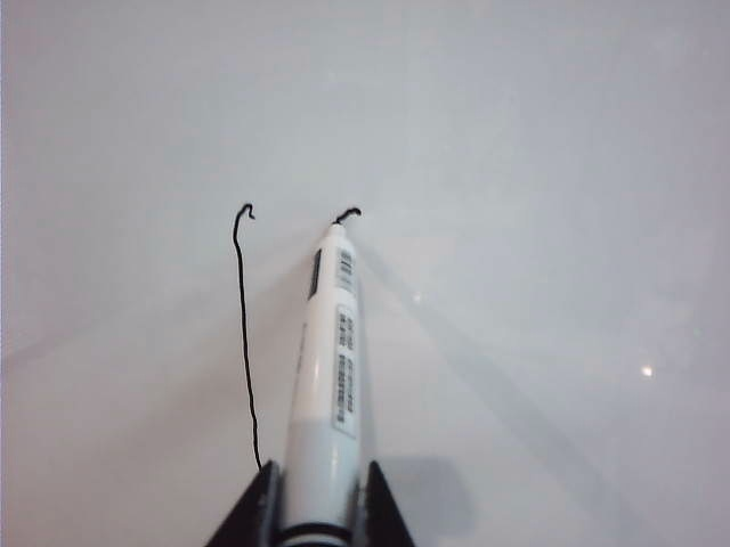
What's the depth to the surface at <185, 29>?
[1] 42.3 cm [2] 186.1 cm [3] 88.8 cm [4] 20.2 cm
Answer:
4
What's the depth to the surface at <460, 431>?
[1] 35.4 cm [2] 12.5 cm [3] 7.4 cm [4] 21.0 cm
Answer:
4
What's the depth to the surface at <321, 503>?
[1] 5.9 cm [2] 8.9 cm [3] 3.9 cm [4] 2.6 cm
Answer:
2
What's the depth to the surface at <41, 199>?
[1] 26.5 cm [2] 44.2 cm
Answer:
1
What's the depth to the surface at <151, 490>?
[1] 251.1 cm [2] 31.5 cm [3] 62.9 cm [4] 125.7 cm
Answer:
2
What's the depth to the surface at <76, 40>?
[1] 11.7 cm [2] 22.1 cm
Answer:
2
